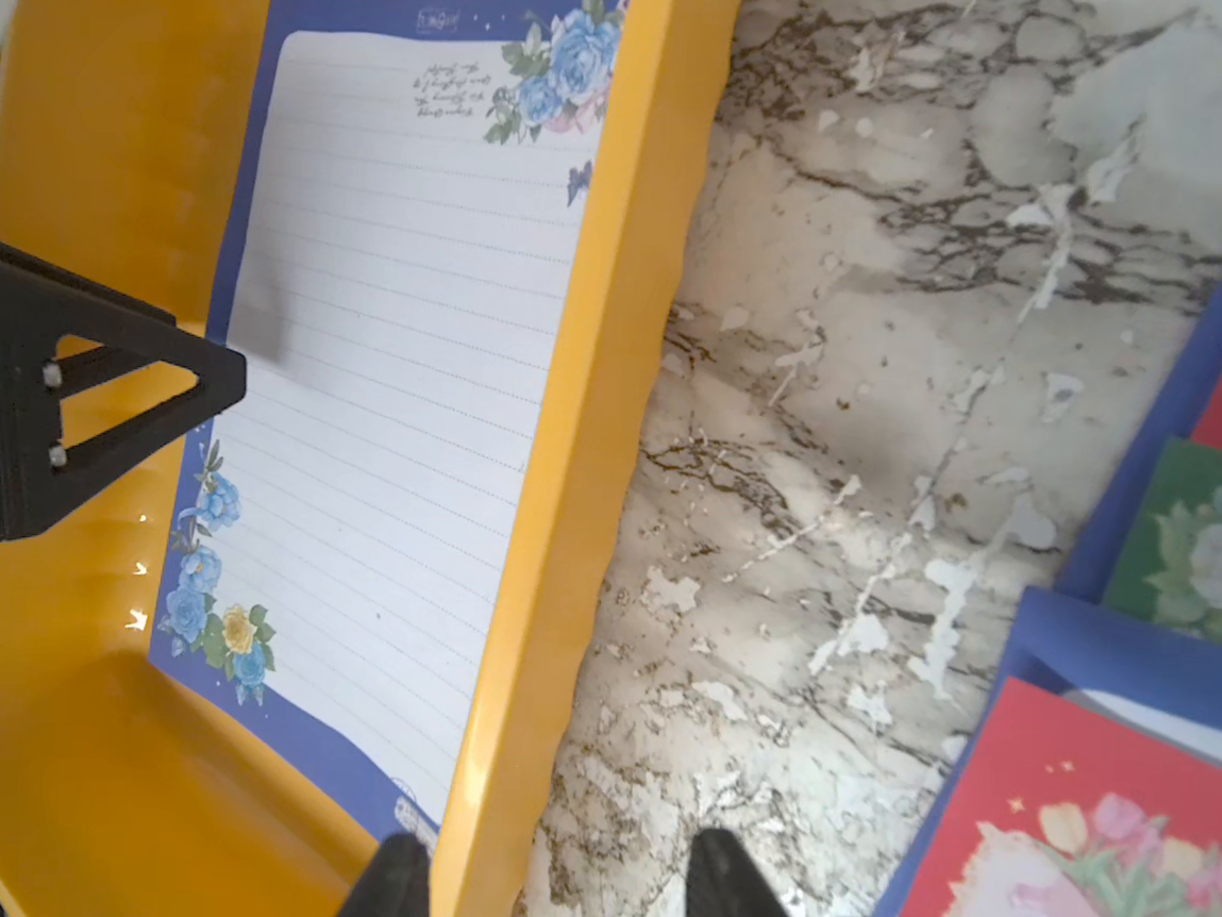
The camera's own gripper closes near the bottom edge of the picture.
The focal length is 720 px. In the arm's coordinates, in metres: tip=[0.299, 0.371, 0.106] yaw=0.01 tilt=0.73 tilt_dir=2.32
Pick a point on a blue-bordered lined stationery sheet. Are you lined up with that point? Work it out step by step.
Blue-bordered lined stationery sheet: at (430, 100)
Spot straight below the gripper: (746, 710)
Gap right in the picture ≈ -0.093 m
Gap up in the picture ≈ 0.165 m
Picture right, in the arm's axes = (cos(yaw), sin(yaw)) = (cos(0.01), sin(0.01)) = (1.000, 0.010)
Picture up, in the arm's axes = (-sin(yaw), cos(yaw)) = (-0.010, 1.000)
Move = gap right × picture right + gap up × picture up = -0.093 × (1.000, 0.010) + 0.165 × (-0.010, 1.000) = (-0.095, 0.164) m
Target = tip + move = (0.299, 0.371) + (-0.095, 0.164) = (0.204, 0.535) m
Distance to move = √((-0.095)² + 0.164²) = 0.190 m
Lined up (within 0.02 m)? 0.190 ≥ 0.02, so no
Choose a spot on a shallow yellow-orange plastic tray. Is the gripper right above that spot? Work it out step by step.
Shallow yellow-orange plastic tray: at (167, 859)
Spot straight below the gripper: (746, 710)
Gap right in the picture ≈ -0.195 m
Gap up in the picture ≈ -0.068 m
Picture right, in the arm's axes = (cos(yaw), sin(yaw)) = (cos(0.01), sin(0.01)) = (1.000, 0.010)
Picture up, in the arm's axes = (-sin(yaw), cos(yaw)) = (-0.010, 1.000)
Move = gap right × picture right + gap up × picture up = -0.195 × (1.000, 0.010) + (-0.068) × (-0.010, 1.000) = (-0.194, -0.070) m
Target = tip + move = (0.299, 0.371) + (-0.194, -0.070) = (0.105, 0.301) m
Distance to move = √((-0.194)² + (-0.070)²) = 0.206 m
Lined up (within 0.02 m)? 0.206 ≥ 0.02, so no
